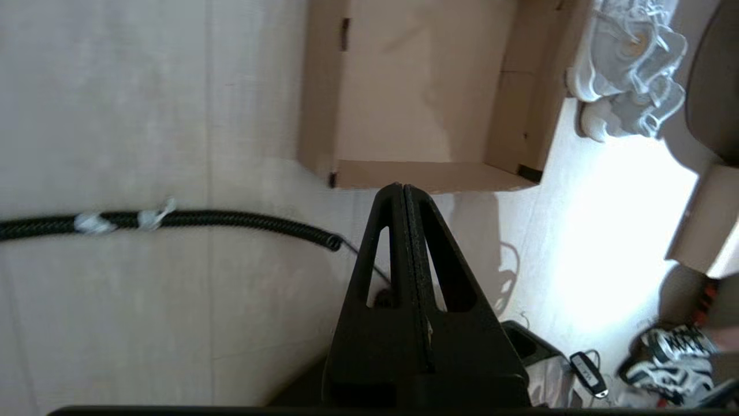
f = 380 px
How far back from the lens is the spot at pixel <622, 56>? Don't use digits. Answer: Fifty-seven centimetres.
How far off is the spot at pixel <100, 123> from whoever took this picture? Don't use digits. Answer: Thirty-nine centimetres.
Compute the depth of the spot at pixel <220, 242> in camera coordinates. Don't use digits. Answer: Forty-eight centimetres.
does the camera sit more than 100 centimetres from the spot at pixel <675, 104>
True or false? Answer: False.
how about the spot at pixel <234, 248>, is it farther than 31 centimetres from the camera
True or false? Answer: True.
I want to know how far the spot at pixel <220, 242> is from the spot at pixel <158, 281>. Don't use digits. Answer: Nine centimetres.
